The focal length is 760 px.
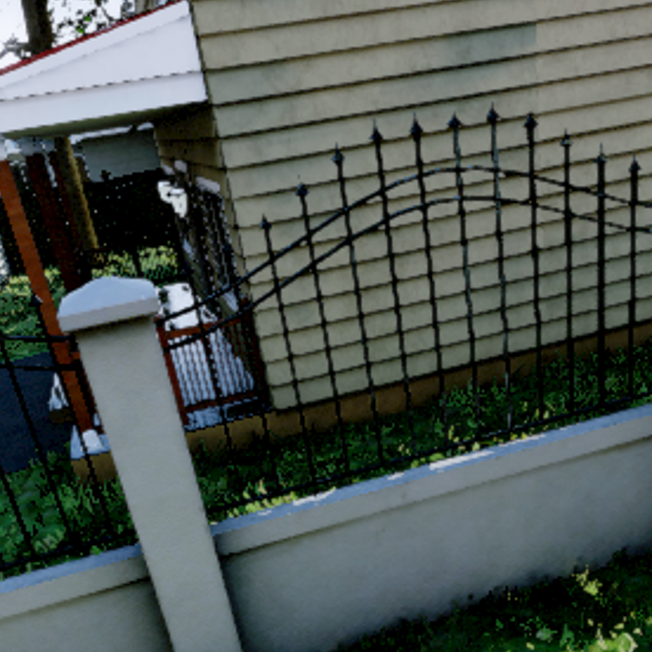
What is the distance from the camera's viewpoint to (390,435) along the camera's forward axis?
24.0 ft

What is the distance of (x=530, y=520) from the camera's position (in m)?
4.46

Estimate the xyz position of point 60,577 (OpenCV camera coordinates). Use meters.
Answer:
(-1.36, 1.30, 3.74)

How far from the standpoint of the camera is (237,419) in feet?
24.4

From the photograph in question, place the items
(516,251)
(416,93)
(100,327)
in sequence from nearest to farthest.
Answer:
(100,327), (416,93), (516,251)

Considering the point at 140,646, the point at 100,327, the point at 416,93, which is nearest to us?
the point at 100,327

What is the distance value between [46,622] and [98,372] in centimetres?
143

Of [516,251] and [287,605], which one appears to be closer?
[287,605]

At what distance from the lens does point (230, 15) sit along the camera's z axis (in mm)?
6755

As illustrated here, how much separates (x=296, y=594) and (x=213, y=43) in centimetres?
462

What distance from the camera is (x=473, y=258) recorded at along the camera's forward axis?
25.4 ft

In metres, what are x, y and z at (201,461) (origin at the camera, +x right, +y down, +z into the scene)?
(-1.23, 1.39, 7.44)

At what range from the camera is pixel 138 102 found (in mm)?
6722

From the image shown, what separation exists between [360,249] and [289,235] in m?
0.69

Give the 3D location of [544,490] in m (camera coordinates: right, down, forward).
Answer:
(1.33, 1.01, 4.44)

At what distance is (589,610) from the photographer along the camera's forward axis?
4.24 m

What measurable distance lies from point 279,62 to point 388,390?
313cm

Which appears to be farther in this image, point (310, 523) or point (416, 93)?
point (416, 93)

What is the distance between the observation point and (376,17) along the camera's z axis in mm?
7071

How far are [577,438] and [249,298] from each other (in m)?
3.77

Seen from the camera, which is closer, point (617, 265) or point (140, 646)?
point (140, 646)

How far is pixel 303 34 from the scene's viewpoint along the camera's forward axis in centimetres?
693

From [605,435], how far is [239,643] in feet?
8.13
